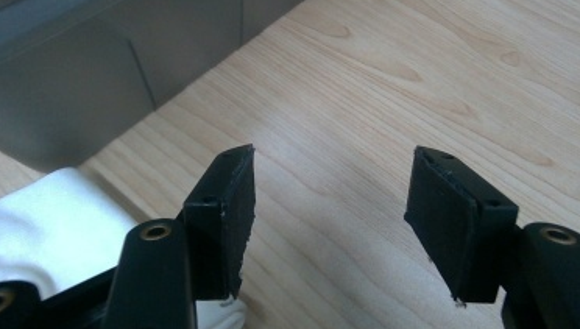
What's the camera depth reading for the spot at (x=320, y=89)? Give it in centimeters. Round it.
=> Its depth is about 18 cm.
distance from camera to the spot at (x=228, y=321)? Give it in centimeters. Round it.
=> It's 12 cm away.
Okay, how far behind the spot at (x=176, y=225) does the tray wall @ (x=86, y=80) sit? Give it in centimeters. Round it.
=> Roughly 5 cm.
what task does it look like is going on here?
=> maybe handling a white cloth, but it's not clear
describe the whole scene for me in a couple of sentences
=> a black gripper with its jaws apart is over a light wood-grain surface. a white cloth-like item lies at the lower left, partly behind the gripper, and a grey plastic-looking container sits at the upper left.
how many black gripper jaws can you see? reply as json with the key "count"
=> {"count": 2}
